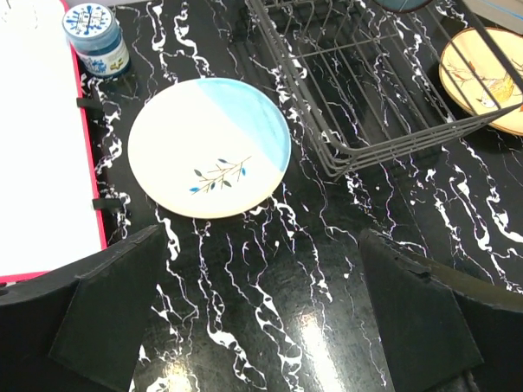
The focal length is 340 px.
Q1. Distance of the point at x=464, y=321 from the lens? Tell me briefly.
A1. Looks like 72 mm.

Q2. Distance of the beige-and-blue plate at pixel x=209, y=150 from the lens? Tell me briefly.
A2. Looks like 441 mm.

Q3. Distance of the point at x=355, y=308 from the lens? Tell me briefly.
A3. Looks like 385 mm.

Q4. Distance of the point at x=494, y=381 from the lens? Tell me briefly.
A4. Looks like 66 mm.

